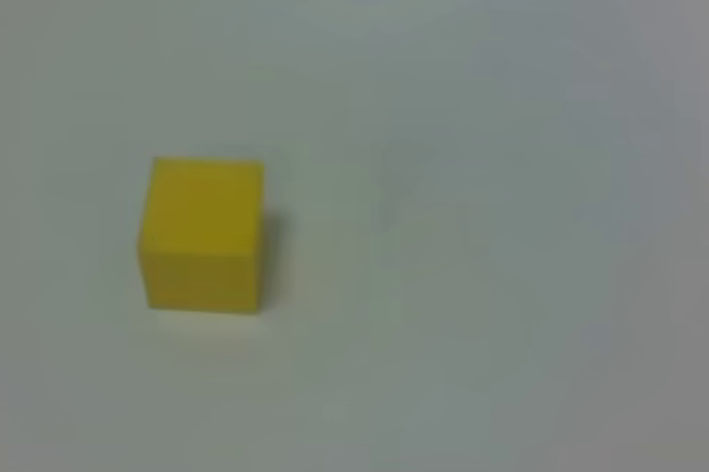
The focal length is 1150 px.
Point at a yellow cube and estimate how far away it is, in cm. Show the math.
Pixel: (204, 233)
Opposite edges: (198, 310), (204, 161)
Size in the image = √((204 − 198)² + (310 − 161)²) = 149 px
Real size ≈ 5.2 cm
Depth = focal length × real size / size in the image = 1150 × 5.2 / 149 = 40.1 cm
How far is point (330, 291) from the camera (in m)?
0.410
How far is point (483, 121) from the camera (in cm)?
46.1
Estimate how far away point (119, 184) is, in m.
0.443
